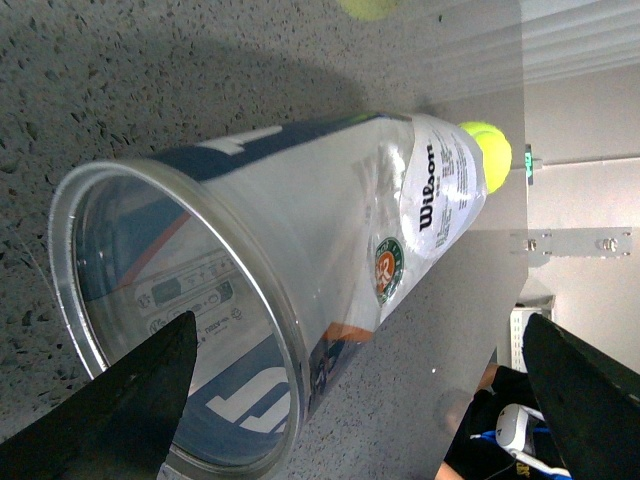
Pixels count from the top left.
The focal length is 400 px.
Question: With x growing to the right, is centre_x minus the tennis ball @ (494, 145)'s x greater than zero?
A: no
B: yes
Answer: A

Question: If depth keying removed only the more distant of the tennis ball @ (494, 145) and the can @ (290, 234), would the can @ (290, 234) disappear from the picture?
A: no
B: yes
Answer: A

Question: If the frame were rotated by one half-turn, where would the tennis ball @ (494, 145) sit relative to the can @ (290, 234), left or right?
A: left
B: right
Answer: A

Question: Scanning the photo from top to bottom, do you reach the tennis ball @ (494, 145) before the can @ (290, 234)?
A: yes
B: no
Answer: A

